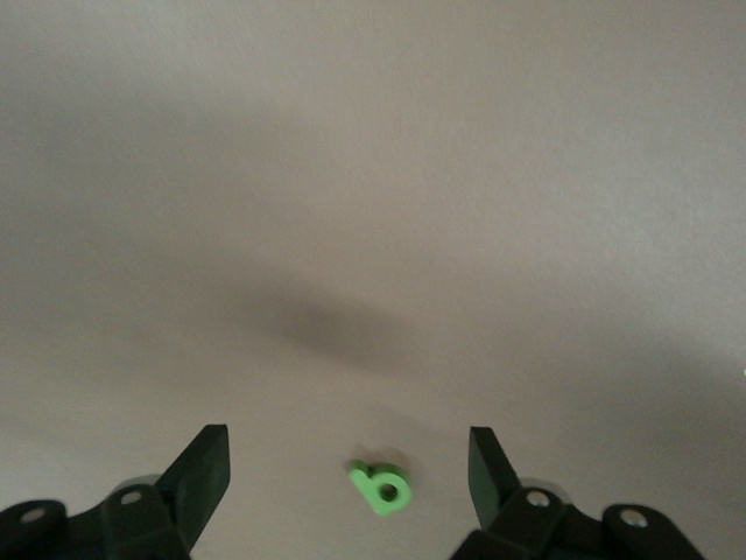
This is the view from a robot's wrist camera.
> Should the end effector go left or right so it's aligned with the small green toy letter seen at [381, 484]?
Right
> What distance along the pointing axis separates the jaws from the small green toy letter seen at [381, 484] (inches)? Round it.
Around 3 in
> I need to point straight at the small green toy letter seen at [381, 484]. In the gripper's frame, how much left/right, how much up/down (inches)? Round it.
Right: 1 in / down: 2 in
